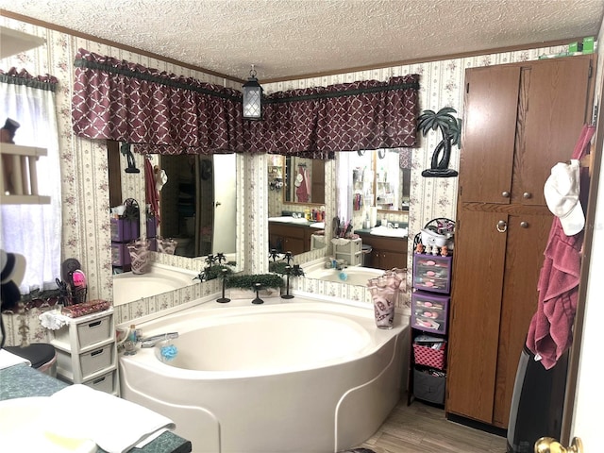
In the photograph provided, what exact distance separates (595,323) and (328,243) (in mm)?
2778

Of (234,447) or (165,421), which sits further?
(234,447)

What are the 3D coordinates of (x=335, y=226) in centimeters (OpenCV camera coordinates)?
(27, 0, 345)

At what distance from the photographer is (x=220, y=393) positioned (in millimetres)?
2258

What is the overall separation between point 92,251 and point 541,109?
2712 mm

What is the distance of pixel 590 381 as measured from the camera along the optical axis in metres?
0.75

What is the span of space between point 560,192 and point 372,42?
1.51 m

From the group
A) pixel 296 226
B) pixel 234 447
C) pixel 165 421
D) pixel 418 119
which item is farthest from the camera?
pixel 296 226

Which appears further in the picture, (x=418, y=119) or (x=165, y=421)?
(x=418, y=119)

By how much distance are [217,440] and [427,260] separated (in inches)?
66.0

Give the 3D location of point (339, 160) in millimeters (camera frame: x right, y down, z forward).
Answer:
(297, -522, 3381)

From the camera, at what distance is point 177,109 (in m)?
2.98

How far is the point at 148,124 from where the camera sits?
110 inches

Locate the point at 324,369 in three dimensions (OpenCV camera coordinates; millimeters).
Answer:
(124, 803, 2383)

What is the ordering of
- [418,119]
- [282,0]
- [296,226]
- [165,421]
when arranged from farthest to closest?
[296,226], [418,119], [282,0], [165,421]

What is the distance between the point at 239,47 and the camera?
2.70 metres

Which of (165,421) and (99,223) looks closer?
(165,421)

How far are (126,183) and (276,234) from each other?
1375 millimetres

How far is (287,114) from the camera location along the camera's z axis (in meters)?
3.51

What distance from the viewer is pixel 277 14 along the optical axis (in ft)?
6.98

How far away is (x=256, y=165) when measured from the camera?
377cm

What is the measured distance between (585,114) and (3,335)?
8.51ft

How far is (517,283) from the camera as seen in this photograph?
7.99 feet
